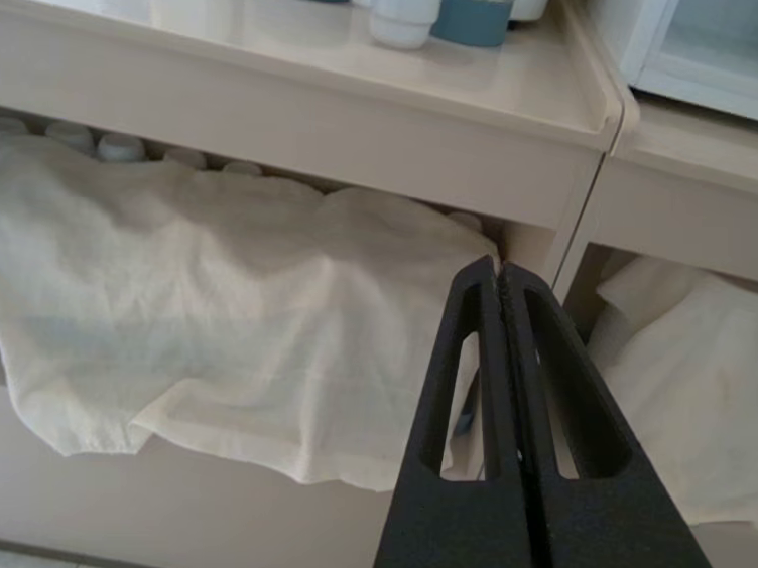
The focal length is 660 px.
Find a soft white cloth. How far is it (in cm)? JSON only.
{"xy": [210, 303], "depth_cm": 83.2}
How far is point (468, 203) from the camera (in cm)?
64.0
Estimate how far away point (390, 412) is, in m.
0.873
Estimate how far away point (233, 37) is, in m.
0.578
